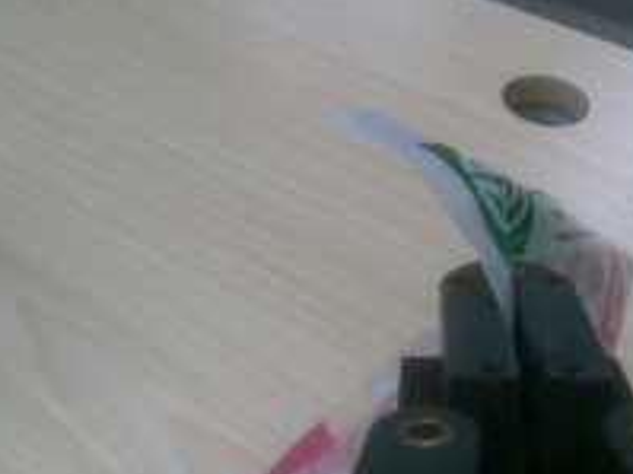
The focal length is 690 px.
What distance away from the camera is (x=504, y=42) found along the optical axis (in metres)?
0.420

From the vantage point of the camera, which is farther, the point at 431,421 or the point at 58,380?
the point at 58,380

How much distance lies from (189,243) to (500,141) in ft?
0.538

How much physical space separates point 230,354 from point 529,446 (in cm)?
20.3

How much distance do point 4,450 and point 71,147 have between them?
160 mm

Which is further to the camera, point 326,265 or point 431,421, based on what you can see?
point 326,265

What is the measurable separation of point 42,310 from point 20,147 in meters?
0.106

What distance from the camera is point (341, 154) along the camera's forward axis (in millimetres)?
351

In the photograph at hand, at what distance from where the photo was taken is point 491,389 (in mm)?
76

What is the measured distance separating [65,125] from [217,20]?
12.2 centimetres

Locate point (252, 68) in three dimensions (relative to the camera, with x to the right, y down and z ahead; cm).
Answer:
(-3.4, -9.4, 40.6)

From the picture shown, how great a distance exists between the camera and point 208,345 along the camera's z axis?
10.83 inches

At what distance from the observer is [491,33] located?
0.428 meters

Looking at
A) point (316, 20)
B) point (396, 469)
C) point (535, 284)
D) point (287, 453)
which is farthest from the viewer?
point (316, 20)

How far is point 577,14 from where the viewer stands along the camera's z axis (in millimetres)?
1656

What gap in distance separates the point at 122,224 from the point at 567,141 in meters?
0.222

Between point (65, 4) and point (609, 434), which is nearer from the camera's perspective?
point (609, 434)

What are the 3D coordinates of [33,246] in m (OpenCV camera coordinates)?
(-0.117, 0.005, 0.316)

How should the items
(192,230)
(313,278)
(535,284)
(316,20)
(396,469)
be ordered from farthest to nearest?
1. (316,20)
2. (192,230)
3. (313,278)
4. (535,284)
5. (396,469)

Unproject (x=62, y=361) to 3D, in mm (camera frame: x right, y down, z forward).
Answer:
(-93, 47, 275)

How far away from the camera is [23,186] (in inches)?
13.51

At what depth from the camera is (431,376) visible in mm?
85

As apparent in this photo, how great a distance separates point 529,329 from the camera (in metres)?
0.085
